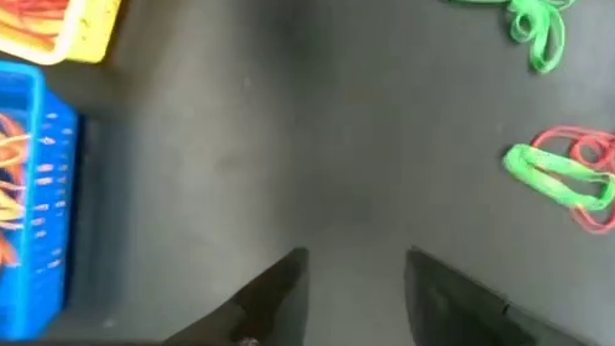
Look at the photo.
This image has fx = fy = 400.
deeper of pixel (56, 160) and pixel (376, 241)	Pixel (376, 241).
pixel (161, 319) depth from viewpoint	249 mm.
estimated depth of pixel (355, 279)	255 mm.
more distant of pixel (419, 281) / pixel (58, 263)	Pixel (58, 263).
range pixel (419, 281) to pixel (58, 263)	223 mm.
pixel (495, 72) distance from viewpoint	260 mm.
